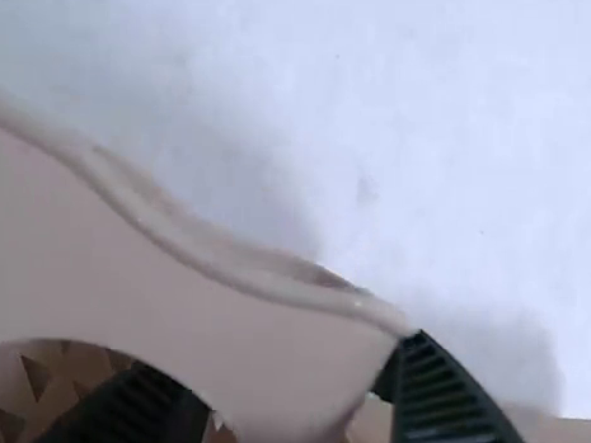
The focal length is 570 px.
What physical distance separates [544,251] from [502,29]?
0.222ft

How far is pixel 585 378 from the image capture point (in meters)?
0.18

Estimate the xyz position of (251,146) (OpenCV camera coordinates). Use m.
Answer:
(-0.013, -0.022, 0.168)

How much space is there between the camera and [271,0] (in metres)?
0.17

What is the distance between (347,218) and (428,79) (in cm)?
4.7

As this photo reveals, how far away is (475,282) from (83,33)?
5.35 inches

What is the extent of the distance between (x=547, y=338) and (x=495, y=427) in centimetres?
9.8

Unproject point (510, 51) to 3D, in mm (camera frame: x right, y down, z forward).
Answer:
(63, -50, 176)

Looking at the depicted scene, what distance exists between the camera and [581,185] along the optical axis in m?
0.18

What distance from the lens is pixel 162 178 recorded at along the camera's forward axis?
165 mm

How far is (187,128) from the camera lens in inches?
6.51

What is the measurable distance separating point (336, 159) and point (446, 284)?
51mm

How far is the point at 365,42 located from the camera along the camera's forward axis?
6.74 inches

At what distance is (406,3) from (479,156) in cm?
5.0

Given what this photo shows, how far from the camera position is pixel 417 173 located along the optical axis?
17.4 centimetres

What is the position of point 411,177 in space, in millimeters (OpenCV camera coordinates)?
(34, -13, 174)

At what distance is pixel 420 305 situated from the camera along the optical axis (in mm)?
176

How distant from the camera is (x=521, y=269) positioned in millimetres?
179
